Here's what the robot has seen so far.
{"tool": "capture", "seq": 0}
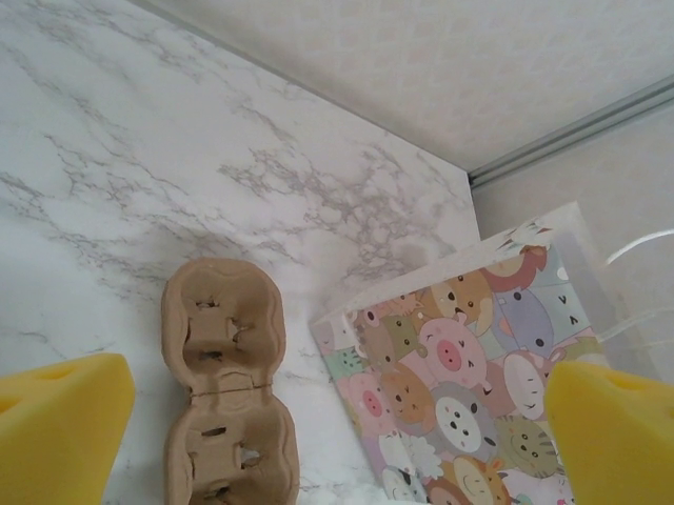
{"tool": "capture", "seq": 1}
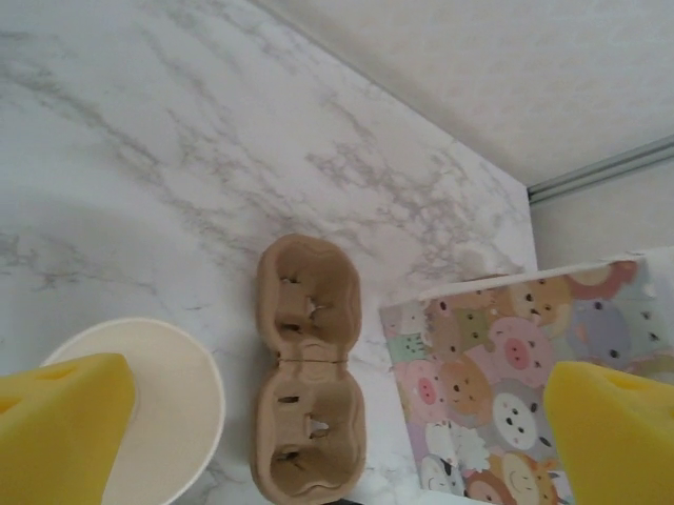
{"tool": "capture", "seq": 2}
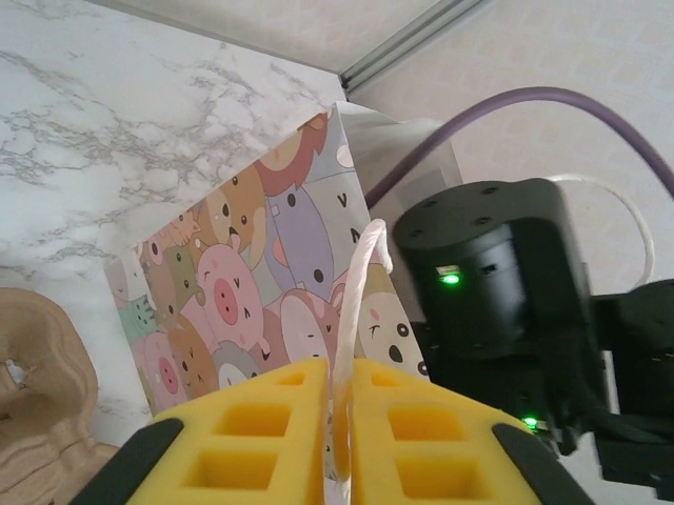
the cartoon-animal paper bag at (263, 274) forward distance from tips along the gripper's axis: 10 cm
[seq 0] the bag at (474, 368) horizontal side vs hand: Right
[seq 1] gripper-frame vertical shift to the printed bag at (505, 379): 21 cm down
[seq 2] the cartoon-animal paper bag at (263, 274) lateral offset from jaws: 4 cm left
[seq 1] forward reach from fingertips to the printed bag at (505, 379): 20 cm
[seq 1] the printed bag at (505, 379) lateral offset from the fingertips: 15 cm right
